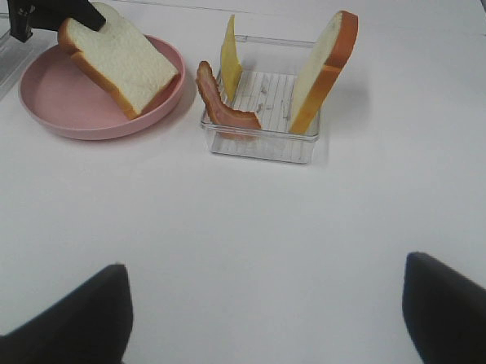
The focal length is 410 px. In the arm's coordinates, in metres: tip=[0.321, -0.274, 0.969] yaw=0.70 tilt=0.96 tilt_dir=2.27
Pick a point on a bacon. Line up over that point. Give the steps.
Bacon: pixel (222, 114)
Going straight down, the gripper lands: below the picture
Error right in the picture ≈ -0.035 m
Error up in the picture ≈ 0.284 m
Picture right, in the arm's axes = (cos(yaw), sin(yaw)) = (cos(0.70), sin(0.70)) = (0.765, 0.644)
Picture up, in the arm's axes = (-sin(yaw), cos(yaw)) = (-0.644, 0.765)
Move = error right × picture right + error up × picture up = -0.035 × (0.765, 0.644) + 0.284 × (-0.644, 0.765) = (-0.210, 0.195) m
New position = tip + move = (0.321, -0.274) + (-0.210, 0.195) = (0.111, -0.079) m
Length of the move = √((-0.210)² + 0.195²) = 0.287 m
Already lined up (within 0.02 m)? 0.287 ≥ 0.02, so no
